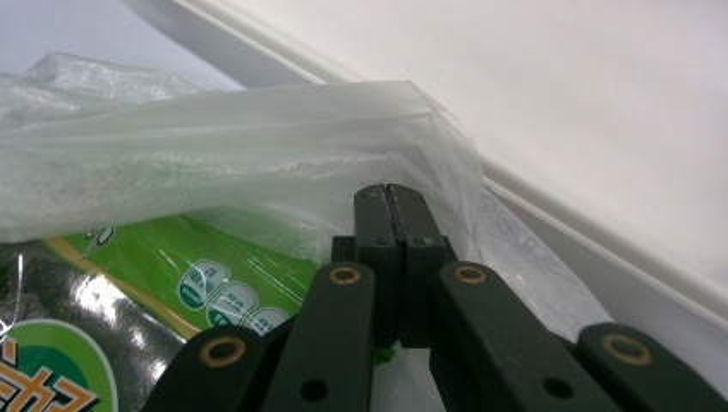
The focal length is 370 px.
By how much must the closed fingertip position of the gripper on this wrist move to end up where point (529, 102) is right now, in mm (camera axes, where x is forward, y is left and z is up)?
(14, -48, 42)

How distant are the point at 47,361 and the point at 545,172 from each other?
0.14m

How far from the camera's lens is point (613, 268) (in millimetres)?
104

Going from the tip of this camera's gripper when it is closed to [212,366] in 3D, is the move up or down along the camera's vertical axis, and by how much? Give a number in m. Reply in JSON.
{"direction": "down", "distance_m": 0.017}

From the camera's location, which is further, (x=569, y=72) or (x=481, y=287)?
(x=569, y=72)

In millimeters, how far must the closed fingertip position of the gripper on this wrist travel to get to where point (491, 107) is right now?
55

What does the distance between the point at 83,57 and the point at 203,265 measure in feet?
0.37

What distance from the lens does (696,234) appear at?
0.346 ft

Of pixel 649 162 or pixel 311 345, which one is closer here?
pixel 311 345

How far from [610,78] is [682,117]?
0.082ft

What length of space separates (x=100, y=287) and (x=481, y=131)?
0.12m

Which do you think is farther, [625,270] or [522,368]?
[625,270]

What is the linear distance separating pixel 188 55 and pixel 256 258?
0.333 feet

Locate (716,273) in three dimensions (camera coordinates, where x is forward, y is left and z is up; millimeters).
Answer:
(101, -96, -19)

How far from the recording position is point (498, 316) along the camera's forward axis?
2.39 inches

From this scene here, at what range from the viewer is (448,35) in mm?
140

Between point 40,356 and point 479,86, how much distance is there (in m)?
0.15

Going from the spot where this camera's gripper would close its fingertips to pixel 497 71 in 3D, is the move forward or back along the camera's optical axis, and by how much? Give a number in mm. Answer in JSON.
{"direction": "forward", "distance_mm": 20}

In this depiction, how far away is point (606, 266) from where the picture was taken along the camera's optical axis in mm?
105

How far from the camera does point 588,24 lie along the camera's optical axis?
13.6 centimetres

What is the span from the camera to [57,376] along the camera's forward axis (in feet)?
0.28

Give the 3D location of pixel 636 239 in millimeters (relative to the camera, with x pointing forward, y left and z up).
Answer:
(106, -78, -10)

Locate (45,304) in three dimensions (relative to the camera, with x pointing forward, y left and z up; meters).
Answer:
(0.092, 0.079, -0.025)

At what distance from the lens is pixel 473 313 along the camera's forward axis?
62mm

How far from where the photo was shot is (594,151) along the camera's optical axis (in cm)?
11.8

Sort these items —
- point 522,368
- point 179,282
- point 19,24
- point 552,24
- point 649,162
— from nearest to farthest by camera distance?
point 522,368
point 179,282
point 649,162
point 552,24
point 19,24

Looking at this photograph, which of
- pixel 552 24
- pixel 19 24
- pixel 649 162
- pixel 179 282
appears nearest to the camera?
pixel 179 282
